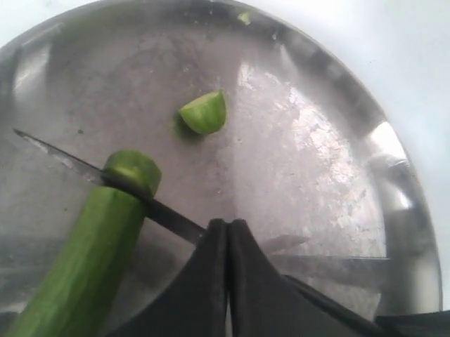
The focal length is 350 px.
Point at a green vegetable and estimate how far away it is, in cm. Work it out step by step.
Position in the image: (204, 115)
Endpoints: (187, 124), (225, 105)
Size in pixels = sqrt((225 - 187)**2 + (124 - 105)**2) = 42 px
Actual size ~ 2.1 cm
Depth = focal length * actual size / size in pixels = 350 * 2.1 / 42 = 17.5 cm
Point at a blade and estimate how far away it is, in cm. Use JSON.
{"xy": [159, 213], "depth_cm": 14.8}
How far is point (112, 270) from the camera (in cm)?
12.6
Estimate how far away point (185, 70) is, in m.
0.18
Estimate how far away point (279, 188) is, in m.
0.19
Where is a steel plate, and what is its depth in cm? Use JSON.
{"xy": [306, 161], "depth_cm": 20.6}
